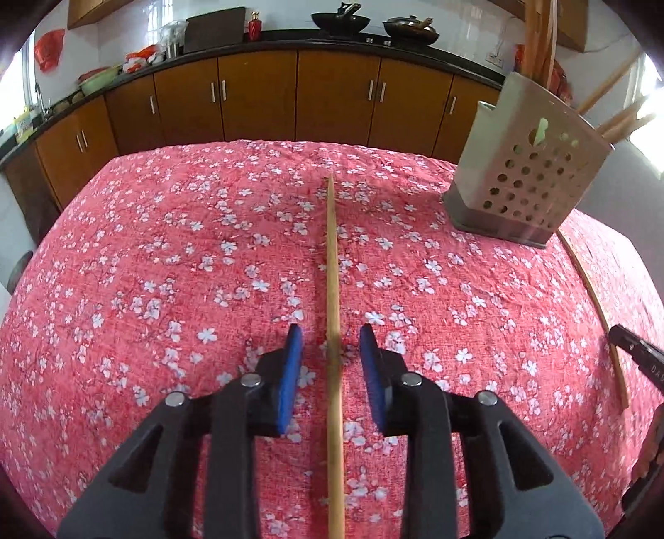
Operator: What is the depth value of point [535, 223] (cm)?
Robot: approximately 18.1 cm
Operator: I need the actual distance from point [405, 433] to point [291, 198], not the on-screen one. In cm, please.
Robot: approximately 18.4 cm
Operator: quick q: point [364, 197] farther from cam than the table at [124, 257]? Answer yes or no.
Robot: yes
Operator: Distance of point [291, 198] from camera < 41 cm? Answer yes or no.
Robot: yes
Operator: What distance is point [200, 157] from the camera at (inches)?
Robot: approximately 9.5 in
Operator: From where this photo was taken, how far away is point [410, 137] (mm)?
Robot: approximately 1168 mm
